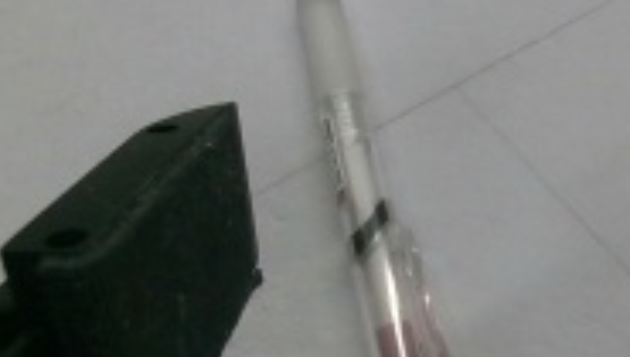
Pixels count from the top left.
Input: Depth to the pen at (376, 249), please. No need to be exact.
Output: about 156 millimetres
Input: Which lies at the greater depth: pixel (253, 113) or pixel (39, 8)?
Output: pixel (39, 8)
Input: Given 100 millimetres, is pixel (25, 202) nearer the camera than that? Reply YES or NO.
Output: NO
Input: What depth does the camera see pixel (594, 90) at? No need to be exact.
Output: about 175 millimetres
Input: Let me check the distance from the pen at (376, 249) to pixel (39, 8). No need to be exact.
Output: about 116 millimetres
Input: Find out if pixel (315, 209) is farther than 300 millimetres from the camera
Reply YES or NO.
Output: NO
